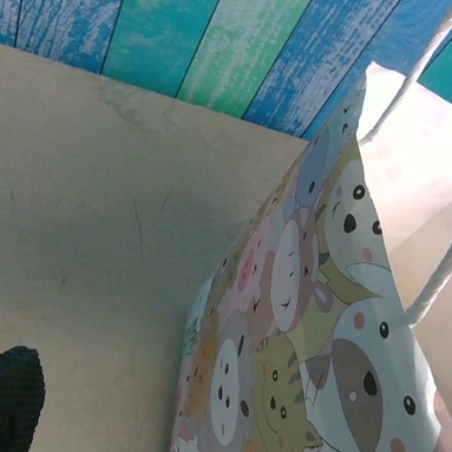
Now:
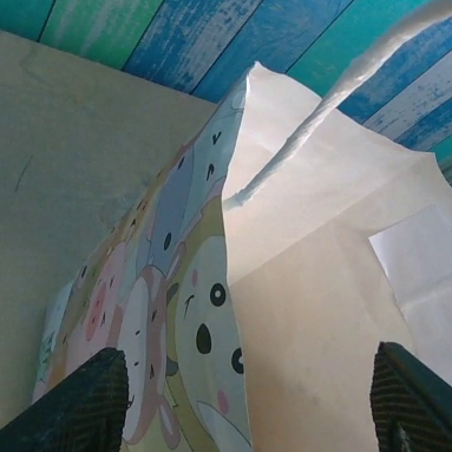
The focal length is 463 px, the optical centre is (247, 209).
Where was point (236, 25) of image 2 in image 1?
[340, 73]
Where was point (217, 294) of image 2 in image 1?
[358, 191]
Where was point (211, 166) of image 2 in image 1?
[345, 125]
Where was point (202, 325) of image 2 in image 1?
[348, 215]
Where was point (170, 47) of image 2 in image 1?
[282, 97]
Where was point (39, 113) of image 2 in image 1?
[178, 153]
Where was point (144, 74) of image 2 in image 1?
[259, 122]
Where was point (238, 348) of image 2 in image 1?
[377, 221]
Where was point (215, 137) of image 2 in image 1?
[345, 109]
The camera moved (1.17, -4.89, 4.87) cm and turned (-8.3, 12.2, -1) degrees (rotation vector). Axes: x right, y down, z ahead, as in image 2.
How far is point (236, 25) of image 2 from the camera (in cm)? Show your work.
Match in image 1: (340, 73)
Lens distortion: small
Without the rotation = (340, 73) rotated by (8.3, -12.2, 1) degrees = (245, 1)
Shift in y = 1 − 25 = -24 px
Pixels from centre = 1 − 209 = -208 px
Depth = (focal length × move down − pixels from centre × move ahead) / shift = (463 × (-4.89) − (-208) × 4.87) / (-24) = (-2264.07 − (-1012.96)) / (-24) = -1251.11 / (-24) = 52.1 cm
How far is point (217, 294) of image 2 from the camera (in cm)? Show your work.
Match in image 1: (358, 191)
Lens distortion: small
Without the rotation = (358, 191) rotated by (8.3, -12.2, 1) degrees = (259, 125)
Shift in y = 125 − 294 = -169 px
Pixels from centre = 125 − 209 = -84 px
Depth = (focal length × move down − pixels from centre × move ahead) / shift = (463 × (-4.89) − (-84) × 4.87) / (-169) = (-2264.07 − (-409.08)) / (-169) = -1854.99 / (-169) = 11.0 cm
